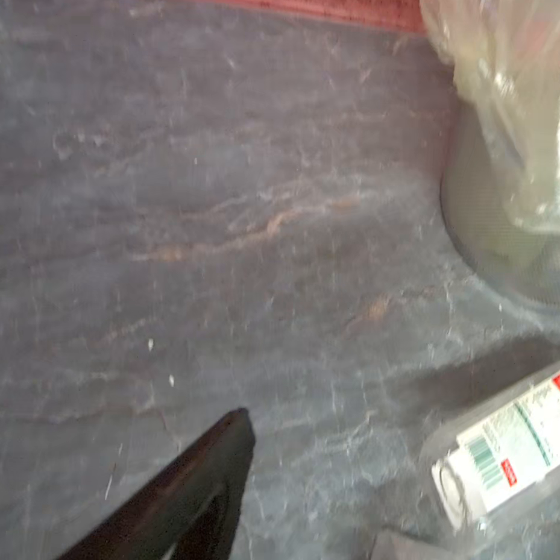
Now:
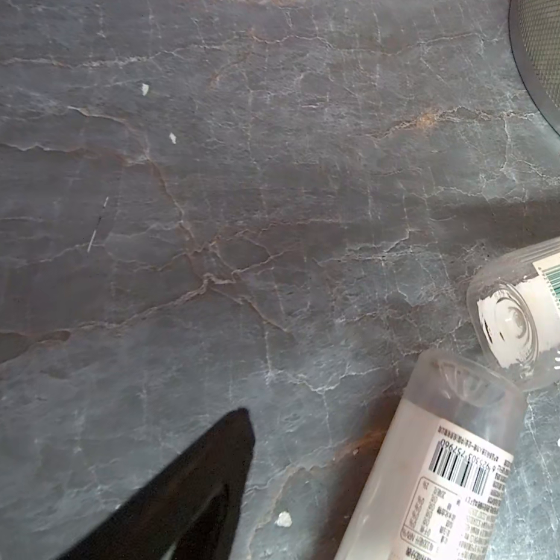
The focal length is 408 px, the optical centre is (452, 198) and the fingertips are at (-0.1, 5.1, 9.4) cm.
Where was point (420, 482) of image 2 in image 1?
out of view
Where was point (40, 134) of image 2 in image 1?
[71, 404]
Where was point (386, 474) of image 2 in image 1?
out of view
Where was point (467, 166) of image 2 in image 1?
[416, 341]
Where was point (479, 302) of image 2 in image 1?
[432, 472]
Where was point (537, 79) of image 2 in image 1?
[468, 249]
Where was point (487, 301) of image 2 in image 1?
[435, 471]
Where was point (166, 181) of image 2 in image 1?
[166, 419]
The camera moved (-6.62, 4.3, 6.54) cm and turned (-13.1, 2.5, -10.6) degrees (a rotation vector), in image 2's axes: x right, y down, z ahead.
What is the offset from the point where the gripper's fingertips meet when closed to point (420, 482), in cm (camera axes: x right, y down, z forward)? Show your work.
In image 1: out of view, so can't triangulate
Estimated depth ≈ 16.3 cm
Right of the camera ≈ -1.3 cm
Down from the camera ≈ 10.6 cm
From the fingertips = (right, down, depth) - fingertips = (-1.3, 10.6, 16.3) - (-0.1, 5.1, 9.4) = (-1.2, 5.5, 6.9) cm
Would closing now pinch that exact spot? no
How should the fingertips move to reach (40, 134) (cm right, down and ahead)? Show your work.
In image 1: (71, 404)
Lens distortion: small, but non-square pixels can throw off triangulation
Estimated depth ≈ 19.2 cm
Right of the camera ≈ -19.5 cm
Down from the camera ≈ -2.8 cm
From the fingertips = (right, down, depth) - fingertips = (-19.5, -2.8, 19.2) - (-0.1, 5.1, 9.4) = (-19.4, -7.9, 9.8) cm
Would closing now pinch that exact spot? no
